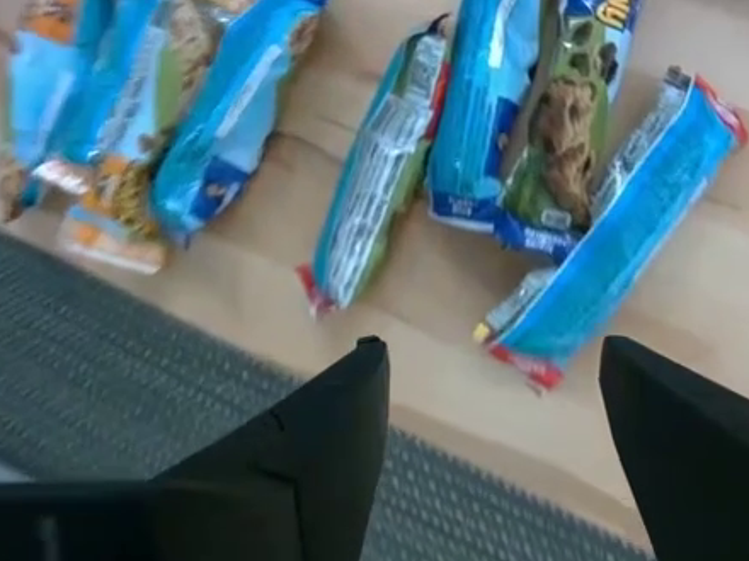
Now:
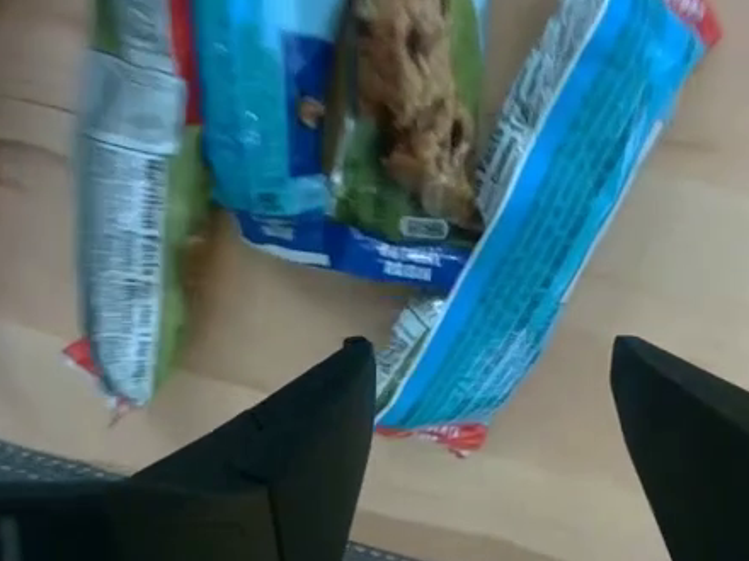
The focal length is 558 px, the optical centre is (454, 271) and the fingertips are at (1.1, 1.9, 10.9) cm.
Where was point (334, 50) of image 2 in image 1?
[519, 111]
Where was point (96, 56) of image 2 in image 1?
[383, 94]
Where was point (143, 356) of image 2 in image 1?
[354, 275]
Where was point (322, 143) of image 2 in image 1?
[502, 160]
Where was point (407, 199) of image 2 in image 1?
[551, 198]
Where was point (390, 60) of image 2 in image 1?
[559, 118]
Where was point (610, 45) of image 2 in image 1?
[682, 130]
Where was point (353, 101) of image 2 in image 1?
[530, 138]
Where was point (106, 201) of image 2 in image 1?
[365, 173]
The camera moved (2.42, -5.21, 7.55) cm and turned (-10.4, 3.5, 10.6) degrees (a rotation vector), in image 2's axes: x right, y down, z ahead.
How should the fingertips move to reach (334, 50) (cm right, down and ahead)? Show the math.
Match in image 1: (519, 111)
Lens distortion: small
Without the rotation = (519, 111) rotated by (10.4, -3.5, -10.6) degrees = (446, -12)
Disparity in x = 446 - 334 = 112 px
Pixels from centre = 446 - 454 = -8 px
Depth = (focal length * move right - pixels from centre * move ahead) / disparity = (558 * 2.42 - (-8) * 7.55) / 112 = (1350.36 - (-60.4)) / 112 = 1410.76 / 112 = 12.6 cm
Right of the camera = (x - centre x) * depth / focal length = (334 - 454) * 12.6 / 558 = -2.7 cm
Down from the camera = (y - centre y) * depth / focal length = (50 - 271) * 12.6 / 558 = -5.0 cm
From the fingertips = (right, down, depth) - fingertips = (-2.7, -5.0, 12.6) - (1.1, 1.9, 10.9) = (-3.8, -6.9, 1.7) cm
Between the fingers? no
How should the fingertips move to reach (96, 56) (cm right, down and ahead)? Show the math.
Match in image 1: (383, 94)
Lens distortion: small
Without the rotation = (383, 94) rotated by (10.4, -3.5, -10.6) degrees = (297, -7)
Disparity in x = 297 - 96 = 201 px
Pixels from centre = 297 - 454 = -157 px
Depth = (focal length * move right - pixels from centre * move ahead) / disparity = (558 * 2.42 - (-157) * 7.55) / 201 = (1350.36 - (-1185.35)) / 201 = 2535.71 / 201 = 12.6 cm
Right of the camera = (x - centre x) * depth / focal length = (96 - 454) * 12.6 / 558 = -8.1 cm
Down from the camera = (y - centre y) * depth / focal length = (56 - 271) * 12.6 / 558 = -4.9 cm
From the fingertips = (right, down, depth) - fingertips = (-8.1, -4.9, 12.6) - (1.1, 1.9, 10.9) = (-9.2, -6.8, 1.7) cm
Between the fingers? no
